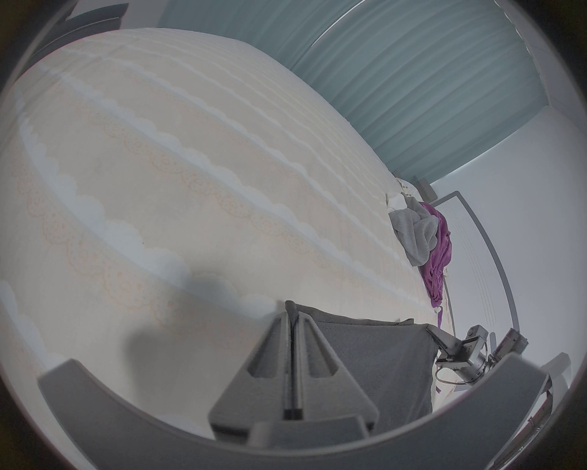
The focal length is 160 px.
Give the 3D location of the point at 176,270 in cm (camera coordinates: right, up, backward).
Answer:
(-6.0, -1.8, -7.0)

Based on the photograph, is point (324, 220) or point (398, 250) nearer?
point (324, 220)

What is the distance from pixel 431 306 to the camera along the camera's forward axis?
0.39 m

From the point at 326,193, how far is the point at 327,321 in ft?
0.49

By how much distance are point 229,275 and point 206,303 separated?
20 mm

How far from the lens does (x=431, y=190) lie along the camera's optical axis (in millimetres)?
1277

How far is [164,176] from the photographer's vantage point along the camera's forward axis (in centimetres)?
8.2

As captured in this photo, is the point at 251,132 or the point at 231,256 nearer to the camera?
the point at 231,256

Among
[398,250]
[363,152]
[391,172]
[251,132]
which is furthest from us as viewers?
[391,172]

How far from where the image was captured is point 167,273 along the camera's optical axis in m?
0.07

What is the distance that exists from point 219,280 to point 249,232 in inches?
1.51

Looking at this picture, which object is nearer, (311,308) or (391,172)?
(311,308)

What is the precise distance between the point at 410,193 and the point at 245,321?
134.6 centimetres

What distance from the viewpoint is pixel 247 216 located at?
111 mm

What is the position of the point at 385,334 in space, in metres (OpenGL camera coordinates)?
(0.103, -0.112, -0.145)

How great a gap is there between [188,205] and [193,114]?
0.11m

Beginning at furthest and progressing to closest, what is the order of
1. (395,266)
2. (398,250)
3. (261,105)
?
(398,250) > (395,266) > (261,105)

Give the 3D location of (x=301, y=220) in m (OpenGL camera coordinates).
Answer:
(0.008, 0.013, -0.146)

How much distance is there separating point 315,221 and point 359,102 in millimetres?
1461

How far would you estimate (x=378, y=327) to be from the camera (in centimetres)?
14.3

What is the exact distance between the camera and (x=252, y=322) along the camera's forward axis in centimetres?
8.3

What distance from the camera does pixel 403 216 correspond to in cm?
35.9

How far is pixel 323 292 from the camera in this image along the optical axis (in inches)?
5.00
